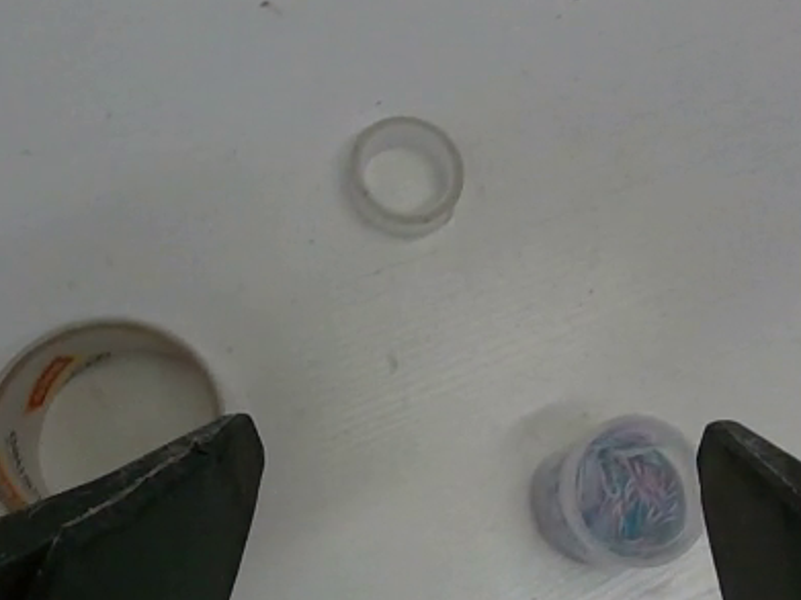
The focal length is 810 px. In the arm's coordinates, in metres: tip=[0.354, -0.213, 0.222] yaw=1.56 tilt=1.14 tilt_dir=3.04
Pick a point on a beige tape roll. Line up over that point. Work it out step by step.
Beige tape roll: pixel (76, 349)
Spot straight below the gripper: (397, 499)
Gap right in the picture ≈ -0.127 m
Gap up in the picture ≈ 0.053 m
Picture right, in the arm's axes = (cos(yaw), sin(yaw)) = (cos(1.56), sin(1.56)) = (0.011, 1.000)
Picture up, in the arm's axes = (-sin(yaw), cos(yaw)) = (-1.000, 0.011)
Move = gap right × picture right + gap up × picture up = -0.127 × (0.011, 1.000) + 0.053 × (-1.000, 0.011) = (-0.054, -0.126) m
Target = tip + move = (0.354, -0.213) + (-0.054, -0.126) = (0.300, -0.339) m
Length of the move = √((-0.054)² + (-0.126)²) = 0.137 m
Lined up before the move (within 0.02 m)? 0.137 ≥ 0.02, so no
